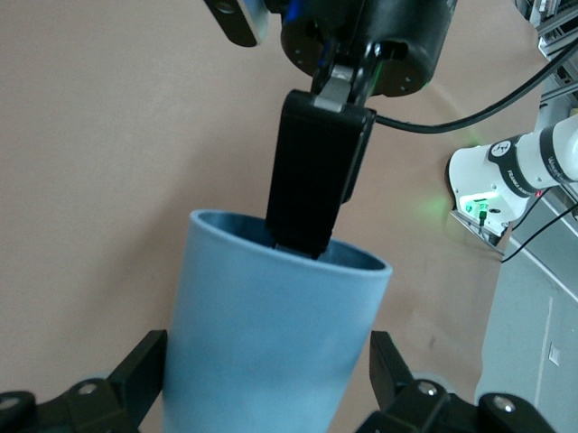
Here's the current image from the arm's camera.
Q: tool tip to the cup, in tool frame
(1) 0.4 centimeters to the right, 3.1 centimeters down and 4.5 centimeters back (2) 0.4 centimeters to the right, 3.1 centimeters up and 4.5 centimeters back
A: 2
